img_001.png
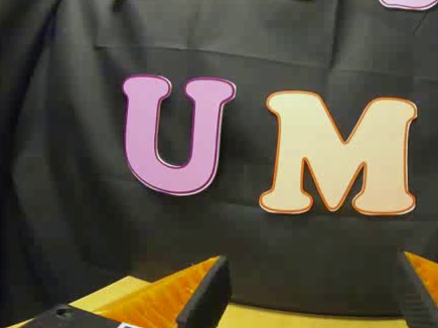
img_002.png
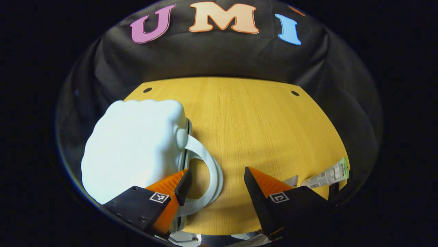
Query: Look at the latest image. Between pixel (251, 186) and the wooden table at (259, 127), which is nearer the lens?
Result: Pixel (251, 186).
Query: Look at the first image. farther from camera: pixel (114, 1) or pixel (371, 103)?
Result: Pixel (114, 1).
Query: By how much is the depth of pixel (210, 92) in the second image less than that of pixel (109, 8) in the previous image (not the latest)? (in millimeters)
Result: 342 mm.
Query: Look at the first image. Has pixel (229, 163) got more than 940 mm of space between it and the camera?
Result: No.
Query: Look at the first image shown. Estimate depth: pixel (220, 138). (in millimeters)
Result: 710 mm.
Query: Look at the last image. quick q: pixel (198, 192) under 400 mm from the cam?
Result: Yes.
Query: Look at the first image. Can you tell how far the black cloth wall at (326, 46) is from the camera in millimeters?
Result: 646 mm.
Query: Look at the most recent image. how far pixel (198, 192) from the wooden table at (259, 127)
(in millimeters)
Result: 265 mm.
